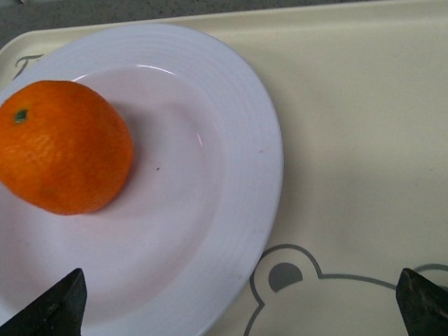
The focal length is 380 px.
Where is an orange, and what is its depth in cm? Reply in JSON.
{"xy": [60, 142], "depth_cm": 18.2}
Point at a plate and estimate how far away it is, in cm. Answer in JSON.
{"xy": [169, 253], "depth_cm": 19.9}
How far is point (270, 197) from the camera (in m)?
0.170
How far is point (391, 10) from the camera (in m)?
0.221
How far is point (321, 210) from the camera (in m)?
0.192
